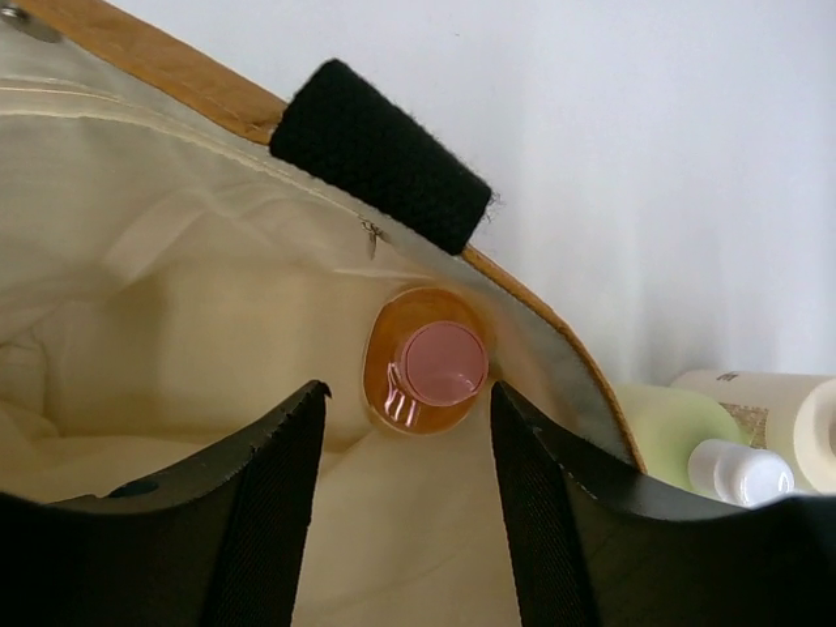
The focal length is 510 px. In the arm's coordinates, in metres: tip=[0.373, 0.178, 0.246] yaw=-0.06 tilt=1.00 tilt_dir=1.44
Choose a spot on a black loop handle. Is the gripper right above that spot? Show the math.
Black loop handle: pixel (383, 153)
Spot straight below the gripper: (393, 385)
Offset right in the picture ≈ -0.012 m
Offset up in the picture ≈ 0.037 m
Picture right, in the arm's axes = (cos(yaw), sin(yaw)) = (cos(-0.06), sin(-0.06)) = (0.998, -0.060)
Picture up, in the arm's axes = (-sin(yaw), cos(yaw)) = (0.060, 0.998)
Move = offset right · picture right + offset up · picture up = -0.012 · (0.998, -0.060) + 0.037 · (0.060, 0.998) = (-0.010, 0.038) m
Target = tip + move = (0.373, 0.178) + (-0.010, 0.038) = (0.363, 0.216) m
Distance to move = √((-0.010)² + 0.038²) = 0.039 m
Lined up (within 0.02 m)? 0.039 ≥ 0.02, so no
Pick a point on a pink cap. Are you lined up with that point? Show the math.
Pink cap: pixel (427, 362)
Spot straight below the gripper: (393, 385)
Offset right in the picture ≈ 0.011 m
Offset up in the picture ≈ 0.009 m
Picture right, in the arm's axes = (cos(yaw), sin(yaw)) = (cos(-0.06), sin(-0.06)) = (0.998, -0.060)
Picture up, in the arm's axes = (-sin(yaw), cos(yaw)) = (0.060, 0.998)
Move = offset right · picture right + offset up · picture up = 0.011 · (0.998, -0.060) + 0.009 · (0.060, 0.998) = (0.012, 0.008) m
Target = tip + move = (0.373, 0.178) + (0.012, 0.008) = (0.385, 0.186) m
Distance to move = √(0.012² + 0.008²) = 0.014 m
Lined up (within 0.02 m)? 0.014 < 0.02, so yes
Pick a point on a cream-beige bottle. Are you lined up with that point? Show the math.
Cream-beige bottle: pixel (764, 399)
Spot straight below the gripper: (393, 385)
Offset right in the picture ≈ 0.231 m
Offset up in the picture ≈ -0.008 m
Picture right, in the arm's axes = (cos(yaw), sin(yaw)) = (cos(-0.06), sin(-0.06)) = (0.998, -0.060)
Picture up, in the arm's axes = (-sin(yaw), cos(yaw)) = (0.060, 0.998)
Move = offset right · picture right + offset up · picture up = 0.231 · (0.998, -0.060) + (-0.008) · (0.060, 0.998) = (0.230, -0.022) m
Target = tip + move = (0.373, 0.178) + (0.230, -0.022) = (0.603, 0.156) m
Distance to move = √(0.230² + (-0.022)²) = 0.231 m
Lined up (within 0.02 m)? 0.231 ≥ 0.02, so no
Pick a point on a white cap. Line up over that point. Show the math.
White cap: pixel (742, 473)
Spot straight below the gripper: (393, 385)
Offset right in the picture ≈ 0.162 m
Offset up in the picture ≈ -0.039 m
Picture right, in the arm's axes = (cos(yaw), sin(yaw)) = (cos(-0.06), sin(-0.06)) = (0.998, -0.060)
Picture up, in the arm's axes = (-sin(yaw), cos(yaw)) = (0.060, 0.998)
Move = offset right · picture right + offset up · picture up = 0.162 · (0.998, -0.060) + (-0.039) · (0.060, 0.998) = (0.159, -0.049) m
Target = tip + move = (0.373, 0.178) + (0.159, -0.049) = (0.532, 0.129) m
Distance to move = √(0.159² + (-0.049)²) = 0.166 m
Already lined up (within 0.02 m)? 0.166 ≥ 0.02, so no
